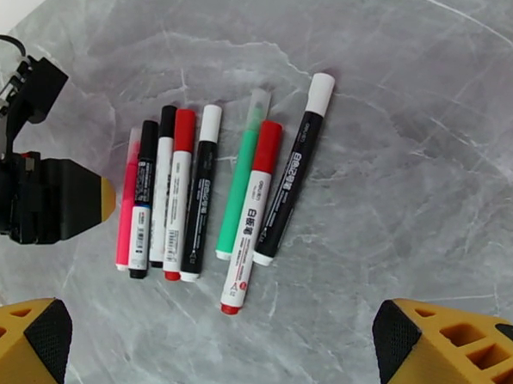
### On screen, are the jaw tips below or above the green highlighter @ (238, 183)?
below

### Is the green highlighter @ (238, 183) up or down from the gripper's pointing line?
down

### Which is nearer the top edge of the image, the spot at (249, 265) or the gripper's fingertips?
the spot at (249, 265)

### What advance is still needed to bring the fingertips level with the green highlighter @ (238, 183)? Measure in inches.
about 6.7 inches

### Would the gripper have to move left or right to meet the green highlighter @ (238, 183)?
right

